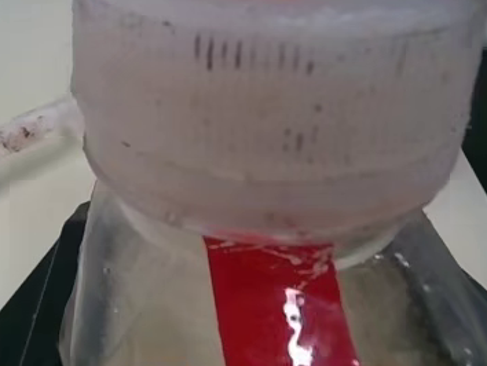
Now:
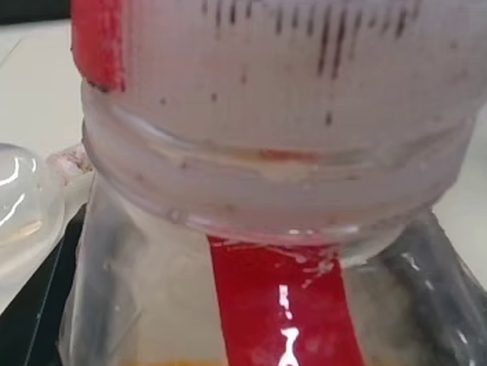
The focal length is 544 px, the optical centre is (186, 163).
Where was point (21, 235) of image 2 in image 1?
out of view
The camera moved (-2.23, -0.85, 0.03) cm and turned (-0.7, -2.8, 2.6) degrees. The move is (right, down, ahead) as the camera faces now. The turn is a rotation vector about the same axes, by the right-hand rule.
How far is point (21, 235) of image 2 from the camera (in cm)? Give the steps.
In image 1: out of view, so can't triangulate
Depth by eye ≈ 24.1 cm
